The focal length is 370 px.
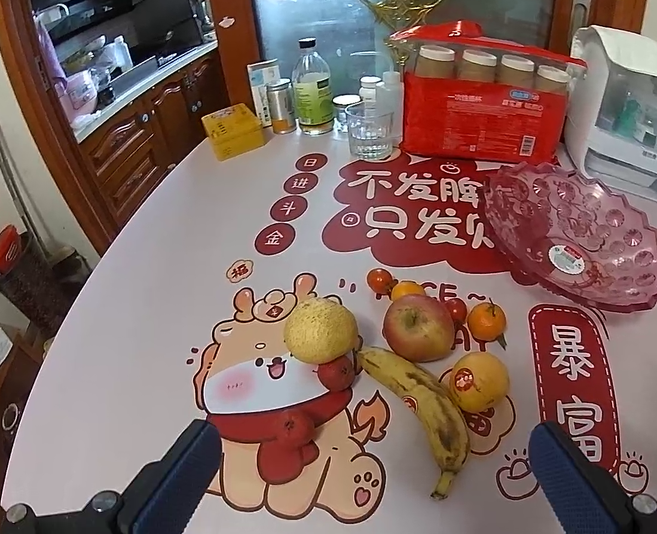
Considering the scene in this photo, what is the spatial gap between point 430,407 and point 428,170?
41.3 cm

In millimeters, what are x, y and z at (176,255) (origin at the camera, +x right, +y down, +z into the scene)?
(-220, -22, 503)

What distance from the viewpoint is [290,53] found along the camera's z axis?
698 millimetres

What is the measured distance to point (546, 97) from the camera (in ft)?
1.549

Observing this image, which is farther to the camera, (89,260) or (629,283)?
(89,260)

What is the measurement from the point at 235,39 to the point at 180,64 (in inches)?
48.01

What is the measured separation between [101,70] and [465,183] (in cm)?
155.8

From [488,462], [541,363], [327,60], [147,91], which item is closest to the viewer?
[488,462]

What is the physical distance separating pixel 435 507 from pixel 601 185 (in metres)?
0.487

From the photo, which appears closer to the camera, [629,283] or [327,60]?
[629,283]

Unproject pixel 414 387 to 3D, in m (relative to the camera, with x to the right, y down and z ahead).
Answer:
(0.072, 0.100, 0.291)

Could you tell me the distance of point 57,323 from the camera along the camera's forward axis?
1220mm

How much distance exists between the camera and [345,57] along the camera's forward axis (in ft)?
2.221

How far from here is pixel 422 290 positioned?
0.375m

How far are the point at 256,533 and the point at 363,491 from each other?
0.331 feet

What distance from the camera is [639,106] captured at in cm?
40.8

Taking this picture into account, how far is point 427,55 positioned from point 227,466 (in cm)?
58.6

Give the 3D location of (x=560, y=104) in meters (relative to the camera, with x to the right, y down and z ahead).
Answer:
(0.367, -0.286, 0.478)

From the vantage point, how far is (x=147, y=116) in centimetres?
144.9

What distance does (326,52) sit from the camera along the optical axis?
0.681 metres

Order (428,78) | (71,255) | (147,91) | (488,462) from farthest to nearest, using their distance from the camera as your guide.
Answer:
(147,91) → (71,255) → (428,78) → (488,462)

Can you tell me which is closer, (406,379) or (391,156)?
(406,379)

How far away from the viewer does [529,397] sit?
298 mm
